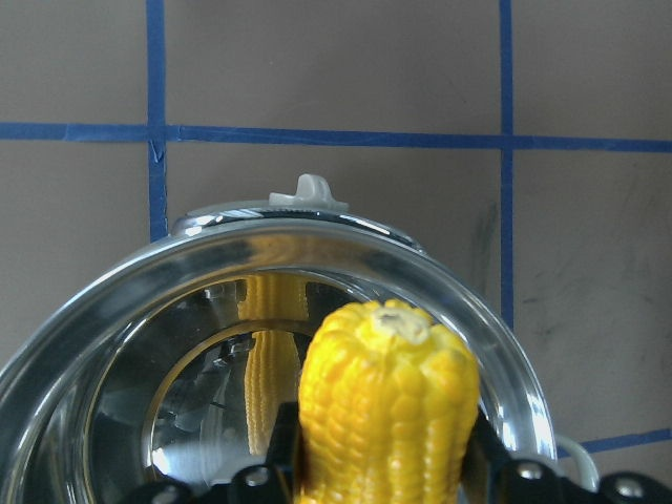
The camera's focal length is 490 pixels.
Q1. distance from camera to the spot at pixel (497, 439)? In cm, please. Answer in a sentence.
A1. The camera sees the spot at pixel (497, 439) at a depth of 12.9 centimeters.

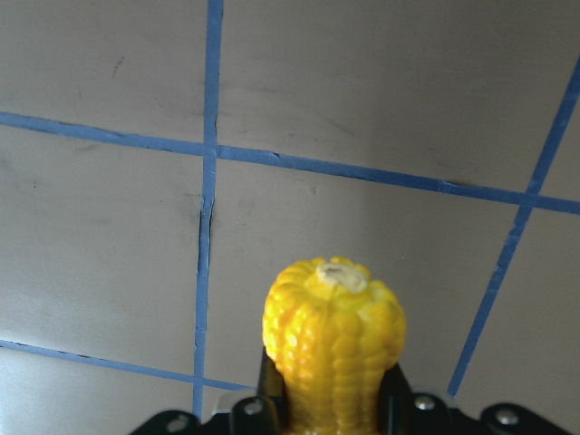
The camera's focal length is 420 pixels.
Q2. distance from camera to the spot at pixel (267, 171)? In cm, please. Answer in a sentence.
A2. The camera sees the spot at pixel (267, 171) at a depth of 32.0 centimeters.

